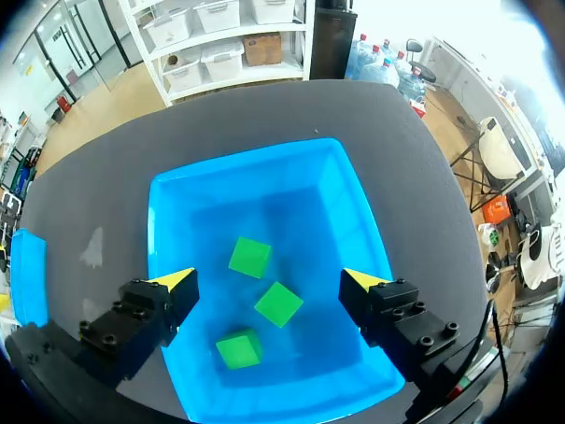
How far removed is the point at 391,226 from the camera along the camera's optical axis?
0.674ft

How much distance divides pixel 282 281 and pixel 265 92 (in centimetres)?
28.5

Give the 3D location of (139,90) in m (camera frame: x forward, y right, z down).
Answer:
(1.465, -1.610, -1.360)

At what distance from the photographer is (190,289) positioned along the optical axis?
0.318 feet

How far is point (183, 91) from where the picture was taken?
1116 millimetres

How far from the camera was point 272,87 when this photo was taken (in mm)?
290

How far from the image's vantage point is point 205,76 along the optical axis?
3.591 feet

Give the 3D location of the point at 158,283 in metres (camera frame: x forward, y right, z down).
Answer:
(0.079, -0.061, 0.036)

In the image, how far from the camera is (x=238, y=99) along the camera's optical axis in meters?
0.280

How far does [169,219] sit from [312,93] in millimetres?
283

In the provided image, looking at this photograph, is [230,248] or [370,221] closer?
[370,221]

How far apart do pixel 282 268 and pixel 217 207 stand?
0.308ft

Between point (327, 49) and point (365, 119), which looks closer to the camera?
point (365, 119)

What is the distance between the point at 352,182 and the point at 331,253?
0.267 feet

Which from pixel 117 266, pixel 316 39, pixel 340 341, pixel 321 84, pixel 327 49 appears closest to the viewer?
pixel 340 341

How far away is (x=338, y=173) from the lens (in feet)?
0.522

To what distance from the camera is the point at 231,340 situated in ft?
0.437

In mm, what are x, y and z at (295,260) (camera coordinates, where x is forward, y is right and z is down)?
(191, 13, 47)

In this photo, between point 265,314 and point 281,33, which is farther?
point 281,33

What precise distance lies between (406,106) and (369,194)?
237 mm

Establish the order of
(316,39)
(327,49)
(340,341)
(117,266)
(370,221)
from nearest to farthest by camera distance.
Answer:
(370,221) → (340,341) → (117,266) → (316,39) → (327,49)

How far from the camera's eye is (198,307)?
0.566ft

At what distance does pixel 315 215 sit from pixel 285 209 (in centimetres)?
3.2
